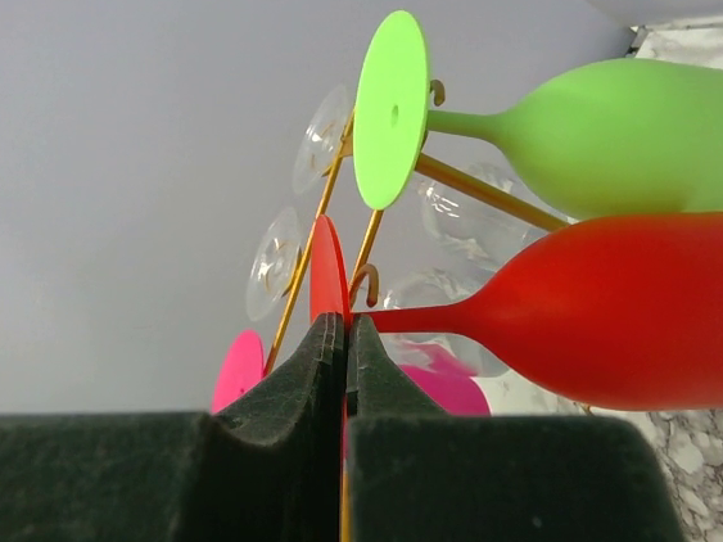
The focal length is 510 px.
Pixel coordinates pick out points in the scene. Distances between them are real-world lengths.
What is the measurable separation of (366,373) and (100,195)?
20.91 inches

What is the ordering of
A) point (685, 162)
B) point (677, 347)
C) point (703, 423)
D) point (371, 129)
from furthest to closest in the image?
1. point (703, 423)
2. point (371, 129)
3. point (685, 162)
4. point (677, 347)

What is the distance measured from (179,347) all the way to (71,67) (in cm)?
32.7

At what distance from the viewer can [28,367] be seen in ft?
1.916

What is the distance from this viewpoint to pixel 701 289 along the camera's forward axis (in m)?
0.135

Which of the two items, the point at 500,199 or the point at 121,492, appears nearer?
the point at 121,492

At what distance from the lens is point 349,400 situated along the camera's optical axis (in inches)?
3.33

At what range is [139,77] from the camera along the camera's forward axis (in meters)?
0.506

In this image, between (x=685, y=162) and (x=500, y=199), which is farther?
(x=500, y=199)

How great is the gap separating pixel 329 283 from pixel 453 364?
0.667 feet

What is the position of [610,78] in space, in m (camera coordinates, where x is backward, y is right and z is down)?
(-0.178, 0.090, -0.069)

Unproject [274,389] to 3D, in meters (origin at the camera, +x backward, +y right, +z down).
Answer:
(-0.089, -0.015, 0.021)

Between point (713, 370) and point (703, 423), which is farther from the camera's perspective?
point (703, 423)

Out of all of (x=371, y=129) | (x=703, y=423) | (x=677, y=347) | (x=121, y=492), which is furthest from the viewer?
(x=703, y=423)

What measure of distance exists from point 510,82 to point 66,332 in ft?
1.962

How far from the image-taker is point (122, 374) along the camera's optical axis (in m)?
0.614

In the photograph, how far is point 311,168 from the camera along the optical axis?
302 mm

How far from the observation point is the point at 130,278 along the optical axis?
0.575 meters

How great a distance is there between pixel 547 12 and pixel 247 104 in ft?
1.201

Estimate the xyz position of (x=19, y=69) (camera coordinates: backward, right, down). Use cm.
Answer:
(-47.8, -32.8, -19.3)

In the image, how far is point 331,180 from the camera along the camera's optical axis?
282 mm

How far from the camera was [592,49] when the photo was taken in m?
0.606

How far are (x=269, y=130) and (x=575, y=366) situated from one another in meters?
0.479
